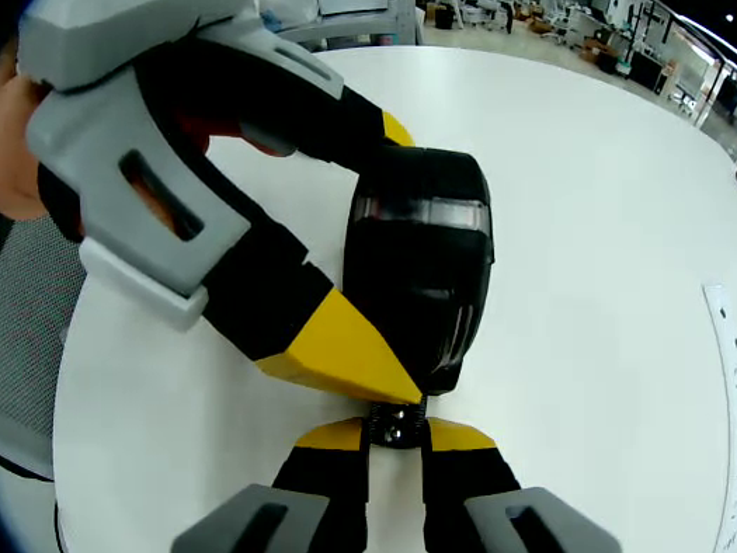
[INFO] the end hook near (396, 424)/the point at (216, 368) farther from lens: The point at (216, 368)
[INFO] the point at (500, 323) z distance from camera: 14.2 cm
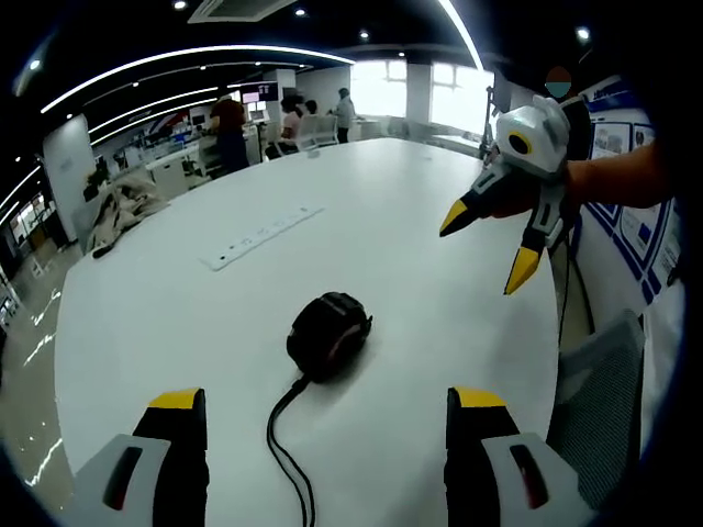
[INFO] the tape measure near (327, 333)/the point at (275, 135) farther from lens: The point at (275, 135)
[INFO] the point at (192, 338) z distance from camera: 27.1 cm
